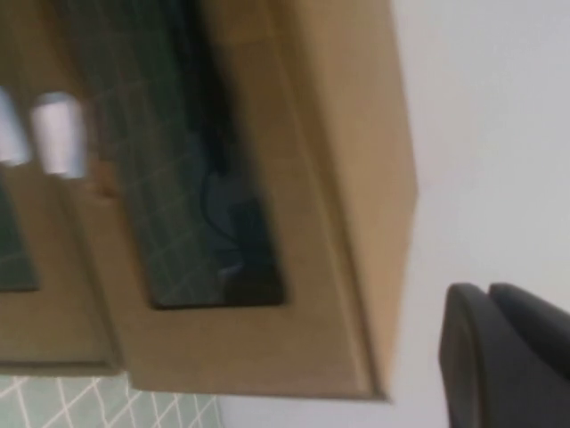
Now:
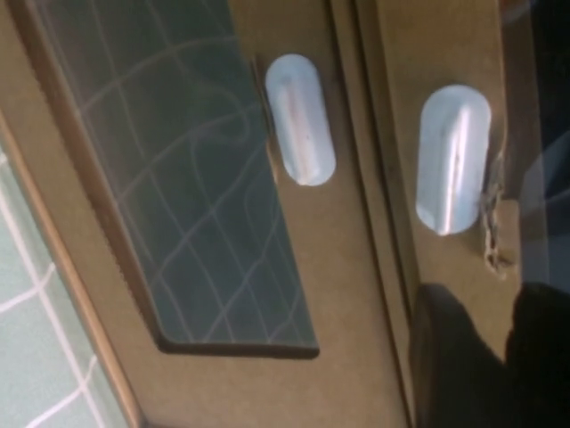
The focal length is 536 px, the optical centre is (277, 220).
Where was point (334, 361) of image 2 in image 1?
[52, 294]
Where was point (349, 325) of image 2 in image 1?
[55, 264]
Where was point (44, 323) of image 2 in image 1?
out of view
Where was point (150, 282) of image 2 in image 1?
out of view
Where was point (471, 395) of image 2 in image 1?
on the gripper
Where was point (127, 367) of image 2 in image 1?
out of view
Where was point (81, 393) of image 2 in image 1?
out of view
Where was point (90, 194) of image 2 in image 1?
out of view
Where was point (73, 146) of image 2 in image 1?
out of view
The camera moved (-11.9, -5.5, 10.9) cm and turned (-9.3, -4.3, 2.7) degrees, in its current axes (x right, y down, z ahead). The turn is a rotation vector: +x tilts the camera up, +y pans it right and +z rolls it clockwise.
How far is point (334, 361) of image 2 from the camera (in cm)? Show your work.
Same point in image 1: (52, 294)
Lens distortion: small
Corrected for the turn = (52, 294) rotated by (9.3, 4.3, -2.7) degrees = (102, 215)
Shift in x = 102 − 334 = -232 px
Pixels from centre = 102 − 277 = -175 px
Depth = (focal length × move right − pixels from centre × move ahead) / shift = (536 × (-11.9) − (-175) × 10.9) / (-232) = (-6378.4 − (-1907.5)) / (-232) = -4470.9 / (-232) = 19.3 cm
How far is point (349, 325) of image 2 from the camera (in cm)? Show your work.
Same point in image 1: (55, 264)
Lens distortion: small
Corrected for the turn = (55, 264) rotated by (9.3, 4.3, -2.7) degrees = (101, 186)
Shift in x = 101 − 349 = -248 px
Pixels from centre = 101 − 277 = -176 px
Depth = (focal length × move right − pixels from centre × move ahead) / shift = (536 × (-11.9) − (-176) × 10.9) / (-248) = (-6378.4 − (-1918.4)) / (-248) = -4460 / (-248) = 18.0 cm
